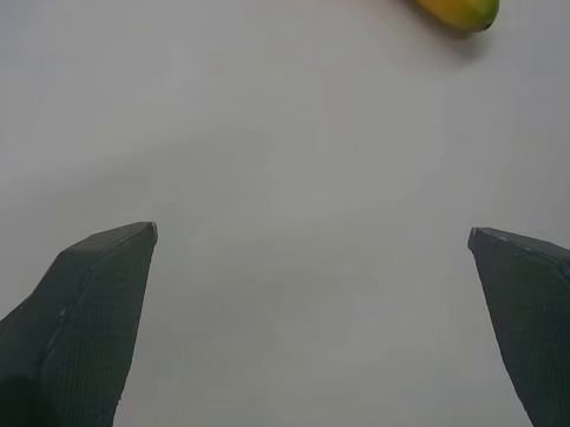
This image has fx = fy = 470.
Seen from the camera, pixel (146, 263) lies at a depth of 0.098 metres.
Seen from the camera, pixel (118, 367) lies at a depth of 0.078 metres.
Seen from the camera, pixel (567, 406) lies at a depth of 0.069 metres.
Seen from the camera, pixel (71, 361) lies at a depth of 0.063 metres.
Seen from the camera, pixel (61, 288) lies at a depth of 0.067 metres.
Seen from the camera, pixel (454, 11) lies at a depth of 0.227 metres.
